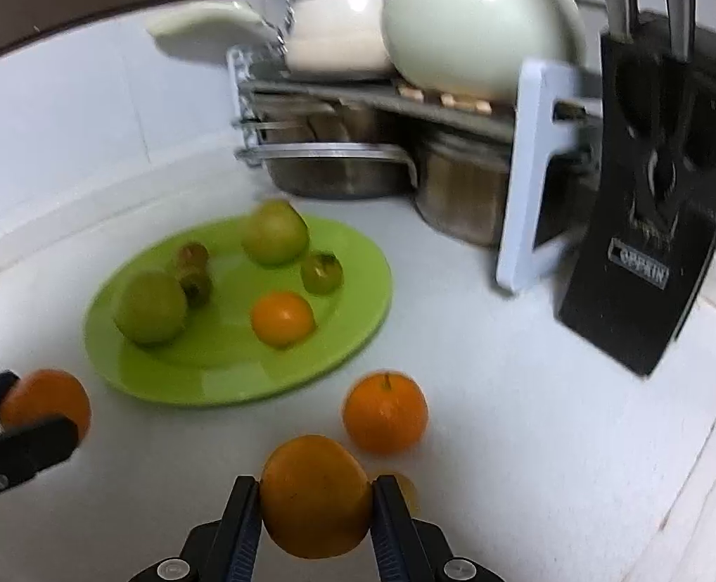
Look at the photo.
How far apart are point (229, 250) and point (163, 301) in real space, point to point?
4.7 inches
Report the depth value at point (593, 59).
10.3 inches
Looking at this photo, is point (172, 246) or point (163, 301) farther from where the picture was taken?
point (172, 246)
